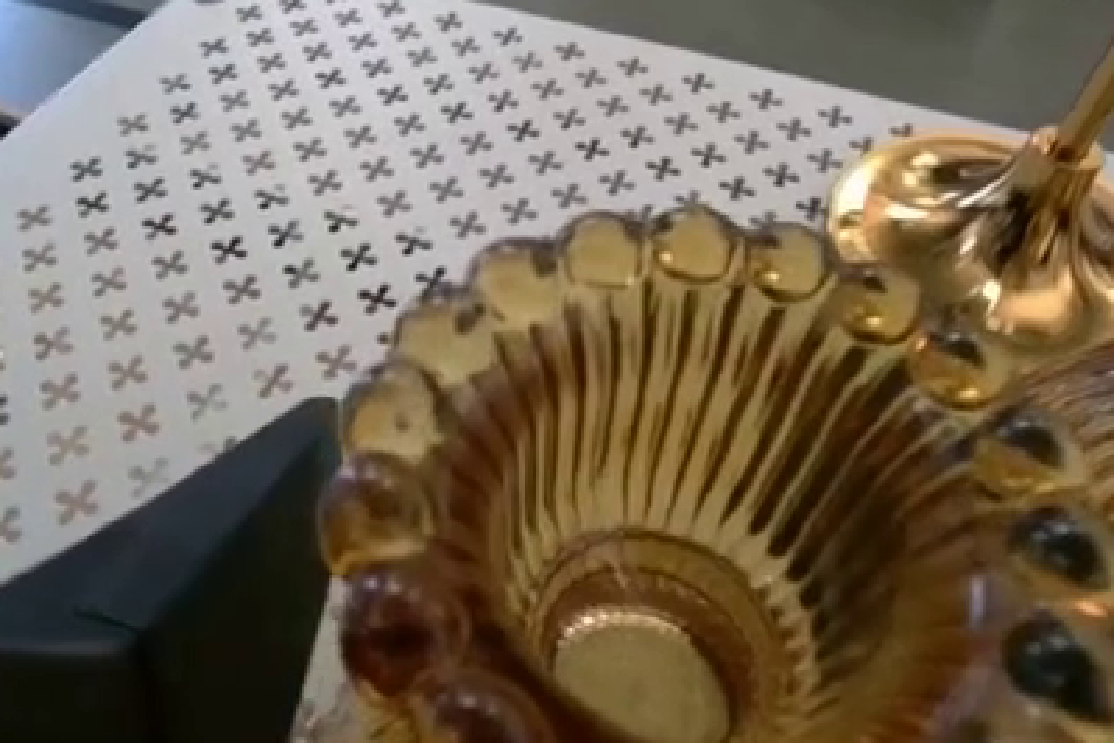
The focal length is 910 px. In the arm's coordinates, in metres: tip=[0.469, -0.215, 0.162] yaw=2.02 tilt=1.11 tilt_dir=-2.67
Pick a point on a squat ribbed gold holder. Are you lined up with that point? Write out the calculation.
Squat ribbed gold holder: at (713, 504)
Where the gripper would land if lowered vertically: (589, 450)
Offset right in the picture ≈ 0.011 m
Offset up in the picture ≈ -0.013 m
Picture right, in the arm's axes = (cos(yaw), sin(yaw)) = (cos(2.02), sin(2.02)) = (-0.434, 0.901)
Picture up, in the arm's axes = (-sin(yaw), cos(yaw)) = (-0.901, -0.434)
Move = offset right × picture right + offset up × picture up = 0.011 × (-0.434, 0.901) + (-0.013) × (-0.901, -0.434) = (0.007, 0.016) m
New position = tip + move = (0.469, -0.215) + (0.007, 0.016) = (0.476, -0.199) m
Distance to move = √(0.007² + 0.016²) = 0.017 m
Lined up (within 0.02 m)? 0.017 < 0.02, so yes
